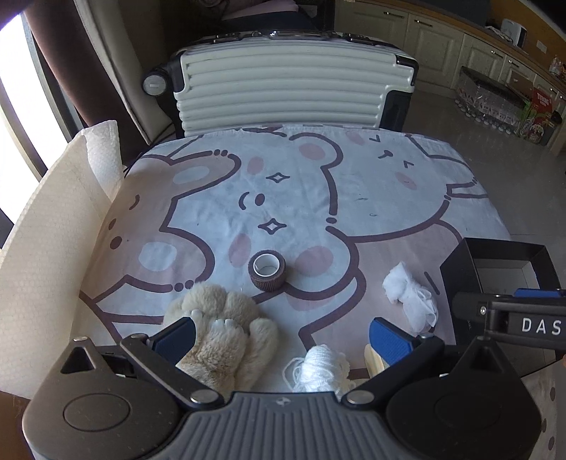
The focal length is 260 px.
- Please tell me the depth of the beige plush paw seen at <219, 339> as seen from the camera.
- about 20.8 cm
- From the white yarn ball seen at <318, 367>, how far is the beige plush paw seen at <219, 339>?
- about 8.5 cm
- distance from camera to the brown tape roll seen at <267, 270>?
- about 30.2 cm
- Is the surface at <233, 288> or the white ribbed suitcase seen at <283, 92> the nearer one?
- the surface at <233, 288>
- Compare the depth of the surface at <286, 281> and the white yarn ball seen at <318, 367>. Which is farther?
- the surface at <286, 281>
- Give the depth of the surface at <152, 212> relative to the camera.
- about 37.2 cm
